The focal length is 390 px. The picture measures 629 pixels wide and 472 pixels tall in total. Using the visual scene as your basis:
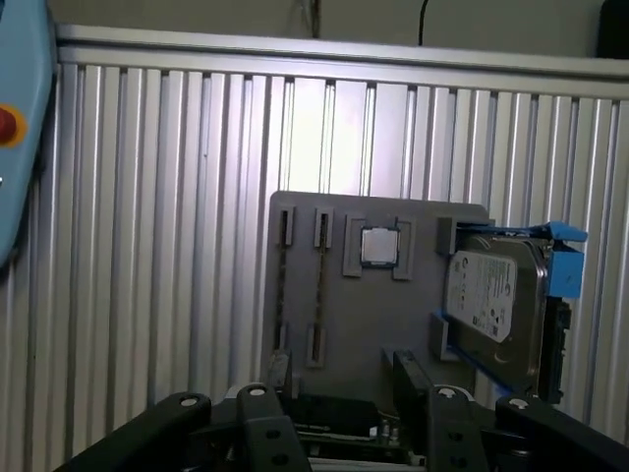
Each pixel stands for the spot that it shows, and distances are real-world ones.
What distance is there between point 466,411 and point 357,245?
26.3cm

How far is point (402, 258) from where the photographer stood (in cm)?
36.0

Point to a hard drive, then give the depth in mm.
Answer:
[486, 296], 286 mm

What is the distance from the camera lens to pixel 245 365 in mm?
379

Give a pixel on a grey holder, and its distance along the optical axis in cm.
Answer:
(373, 325), 37.1 cm

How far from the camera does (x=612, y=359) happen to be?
0.384 metres

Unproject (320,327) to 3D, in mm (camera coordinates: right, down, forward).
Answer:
(5, 81, 363)

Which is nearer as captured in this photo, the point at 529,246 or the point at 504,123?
the point at 529,246

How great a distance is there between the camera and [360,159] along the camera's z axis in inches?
14.64

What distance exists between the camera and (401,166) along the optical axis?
0.372 meters

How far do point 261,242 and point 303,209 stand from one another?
0.171 feet

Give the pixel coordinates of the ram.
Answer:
(319, 289)

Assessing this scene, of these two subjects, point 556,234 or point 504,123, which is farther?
point 504,123

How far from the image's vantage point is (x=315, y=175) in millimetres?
372

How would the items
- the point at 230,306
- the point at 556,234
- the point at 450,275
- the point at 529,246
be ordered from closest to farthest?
the point at 556,234
the point at 529,246
the point at 450,275
the point at 230,306

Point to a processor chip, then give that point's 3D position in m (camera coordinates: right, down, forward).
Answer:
(378, 247), at (0.058, 0.006, 0.356)

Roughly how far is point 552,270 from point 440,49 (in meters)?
0.248

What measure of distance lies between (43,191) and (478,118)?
0.424 meters

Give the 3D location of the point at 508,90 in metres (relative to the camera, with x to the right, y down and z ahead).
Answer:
(0.186, -0.144, 0.371)

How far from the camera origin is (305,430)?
30.2 cm

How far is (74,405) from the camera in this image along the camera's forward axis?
1.250ft
